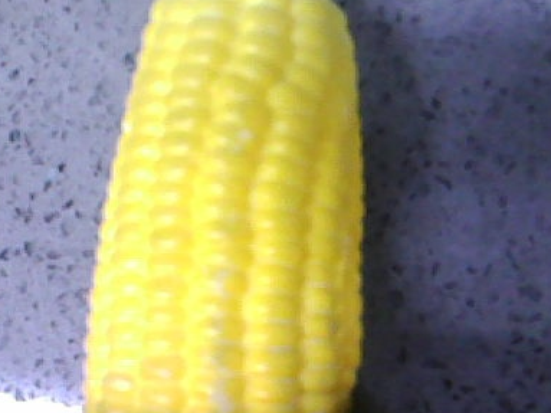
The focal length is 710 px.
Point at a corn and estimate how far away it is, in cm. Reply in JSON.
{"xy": [226, 230], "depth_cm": 10.2}
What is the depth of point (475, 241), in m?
0.14
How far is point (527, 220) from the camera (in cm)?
13.9
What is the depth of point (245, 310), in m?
0.10
